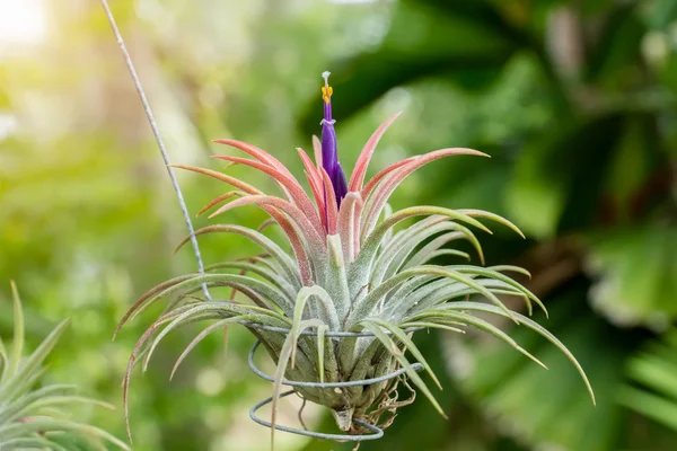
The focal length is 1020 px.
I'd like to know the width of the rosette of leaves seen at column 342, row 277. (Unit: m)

0.084 metres.

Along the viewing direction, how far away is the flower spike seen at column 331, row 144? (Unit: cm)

22.3 centimetres.

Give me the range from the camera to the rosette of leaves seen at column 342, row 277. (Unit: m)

0.213 metres.

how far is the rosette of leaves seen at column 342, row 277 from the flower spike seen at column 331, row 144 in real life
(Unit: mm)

30 millimetres.

